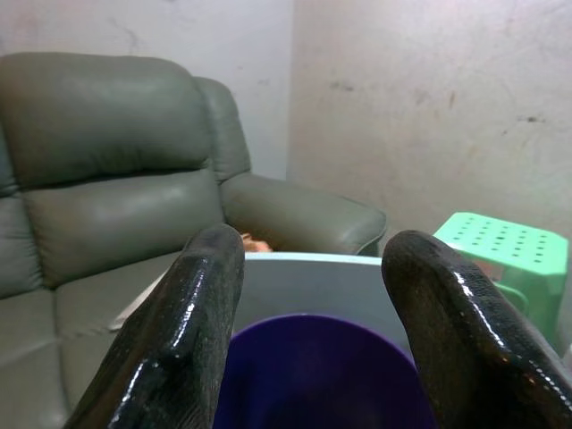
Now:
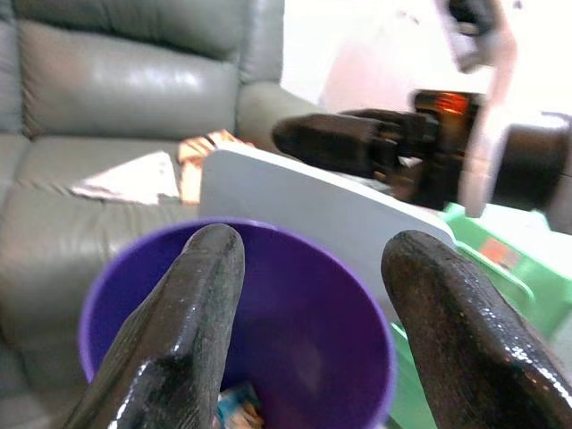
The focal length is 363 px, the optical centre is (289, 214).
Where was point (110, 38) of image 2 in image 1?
[101, 182]
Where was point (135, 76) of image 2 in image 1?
[129, 206]
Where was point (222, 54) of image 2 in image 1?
[198, 164]
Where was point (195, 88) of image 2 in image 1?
[182, 199]
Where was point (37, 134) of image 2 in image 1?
[58, 284]
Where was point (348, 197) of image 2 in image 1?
[352, 269]
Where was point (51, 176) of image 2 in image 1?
[86, 320]
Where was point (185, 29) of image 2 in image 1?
[163, 154]
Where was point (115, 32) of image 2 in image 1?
[105, 175]
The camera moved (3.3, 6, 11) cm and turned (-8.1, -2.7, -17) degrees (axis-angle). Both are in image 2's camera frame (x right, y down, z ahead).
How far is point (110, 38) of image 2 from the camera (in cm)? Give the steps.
Same point in image 1: (101, 182)
Lens distortion: small
Corrected for the turn = (101, 182) rotated by (8.1, 2.7, 17) degrees = (141, 79)
Disparity in y = 79 - 38 = 41 px
Pixels from centre = 79 - 214 = -135 px
Depth = (focal length * move down - pixels from centre * move ahead) / disparity = (363 * 6 - (-135) * 11) / 41 = (2178 - (-1485)) / 41 = 3663 / 41 = 89.3 cm
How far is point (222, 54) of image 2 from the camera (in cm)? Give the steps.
Same point in image 1: (198, 164)
Lens distortion: small
Corrected for the turn = (198, 164) rotated by (8.1, 2.7, 17) degrees = (240, 89)
Disparity in y = 89 - 54 = 35 px
Pixels from centre = 89 - 214 = -125 px
Depth = (focal length * move down - pixels from centre * move ahead) / disparity = (363 * 6 - (-125) * 11) / 35 = (2178 - (-1375)) / 35 = 3553 / 35 = 101.5 cm
